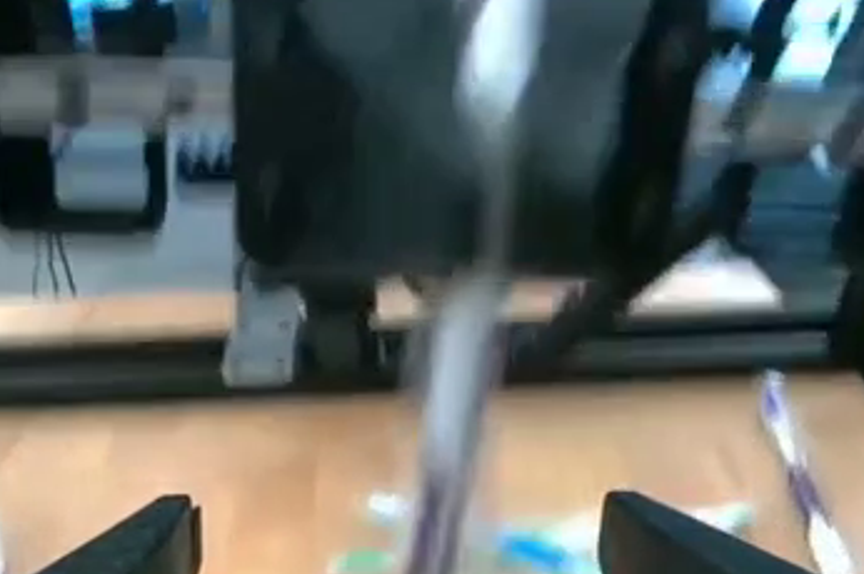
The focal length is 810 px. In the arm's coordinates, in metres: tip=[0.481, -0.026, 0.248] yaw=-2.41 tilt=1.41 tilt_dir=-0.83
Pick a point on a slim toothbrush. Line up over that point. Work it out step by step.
Slim toothbrush: pixel (830, 555)
Spot straight below the gripper: below the picture
Error right in the picture ≈ 0.233 m
Error up in the picture ≈ 0.229 m
Picture right, in the arm's axes = (cos(yaw), sin(yaw)) = (cos(-2.41), sin(-2.41)) = (-0.744, -0.668)
Picture up, in the arm's axes = (-sin(yaw), cos(yaw)) = (0.668, -0.744)
Move = error right × picture right + error up × picture up = 0.233 × (-0.744, -0.668) + 0.229 × (0.668, -0.744) = (-0.020, -0.326) m
New position = tip + move = (0.481, -0.026) + (-0.020, -0.326) = (0.461, -0.352) m
Length of the move = √((-0.020)² + (-0.326)²) = 0.327 m
Lined up already (within 0.02 m)? 0.327 ≥ 0.02, so no
